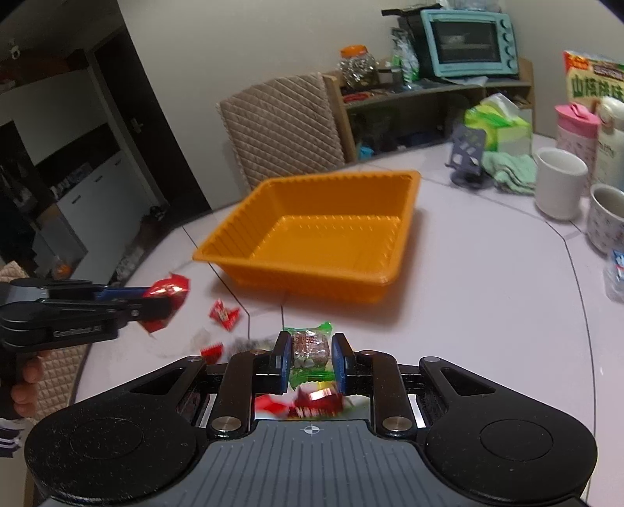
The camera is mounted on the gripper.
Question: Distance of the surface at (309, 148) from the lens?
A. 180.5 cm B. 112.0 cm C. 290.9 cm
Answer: B

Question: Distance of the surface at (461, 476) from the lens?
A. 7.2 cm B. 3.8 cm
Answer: B

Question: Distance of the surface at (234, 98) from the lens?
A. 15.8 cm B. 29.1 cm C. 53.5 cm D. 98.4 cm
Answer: D

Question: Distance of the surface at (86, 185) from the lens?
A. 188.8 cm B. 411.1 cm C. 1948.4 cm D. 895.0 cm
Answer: A

